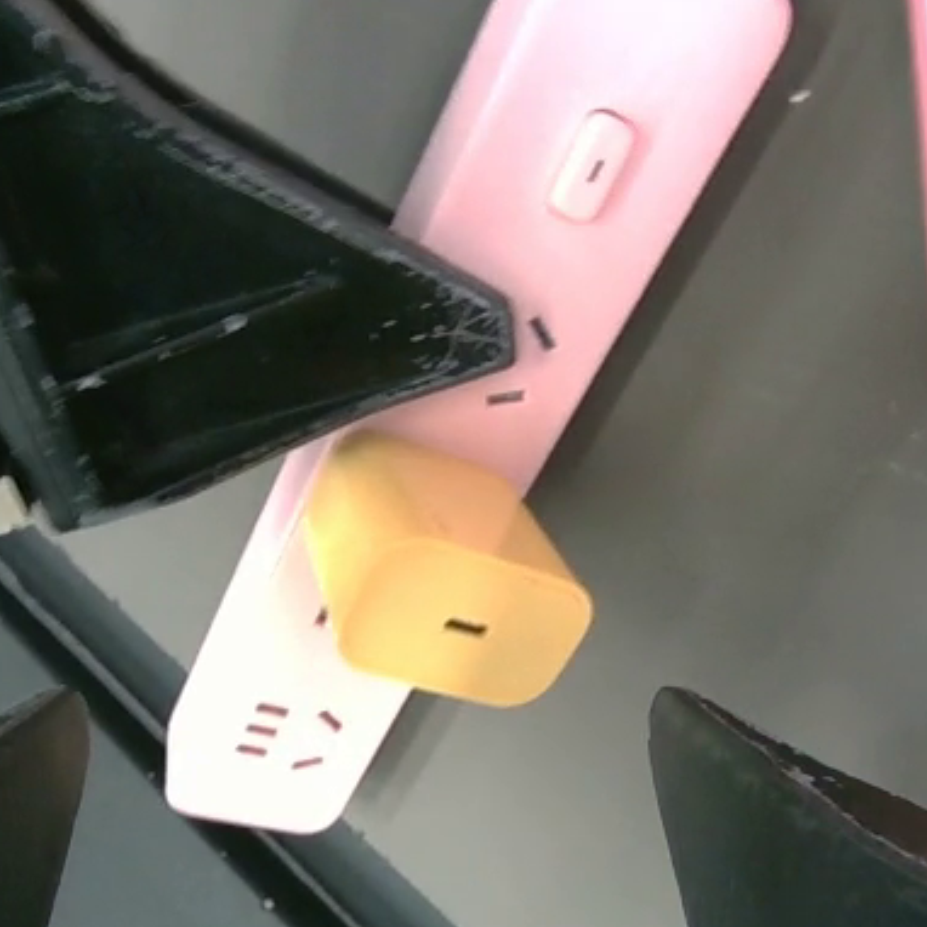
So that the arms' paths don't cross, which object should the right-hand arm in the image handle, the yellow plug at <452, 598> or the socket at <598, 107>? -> the socket
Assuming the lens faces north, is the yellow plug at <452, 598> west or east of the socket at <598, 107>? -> west
